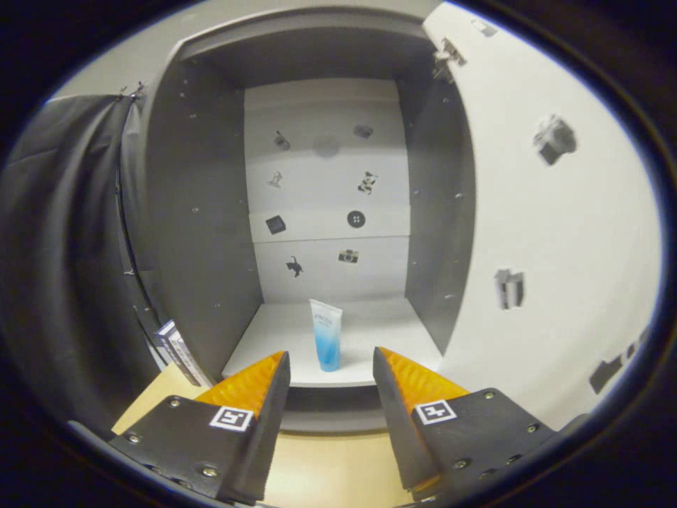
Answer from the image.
Which of point (419, 400) or point (324, 428) is the shorter distance from the camera? Reply in plain English.
From the camera's viewpoint, the closer of point (419, 400) and point (324, 428) is point (419, 400).
What's the straight distance from point (183, 124) over to point (419, 400)? Reply in plain English.
The segment joining point (183, 124) and point (419, 400) has a length of 38.2 centimeters.
How far does point (169, 180) lie from the point of view of this shot? Reply in plain English.
Point (169, 180) lies at roughly 20.3 centimeters from the camera.
depth from camera for point (183, 124)
Reply in plain English.
The depth at point (183, 124) is 20.5 centimeters.
Please tell me the depth of point (471, 241) as seen from the camera. Reply in plain English.
The range from the camera to point (471, 241) is 23.8 centimeters.
Looking at this photo, what's the depth of point (513, 230)? Reply in plain English.
Point (513, 230) has a depth from the camera of 14.3 centimeters.
Say how far point (342, 224) is from point (513, 230). Reply in plain English.
Point (342, 224) and point (513, 230) are 36.7 centimeters apart.
How far is point (342, 224) from where the picture was taken? Reply in plain English.
Seen from the camera, point (342, 224) lies at a depth of 48.3 centimeters.
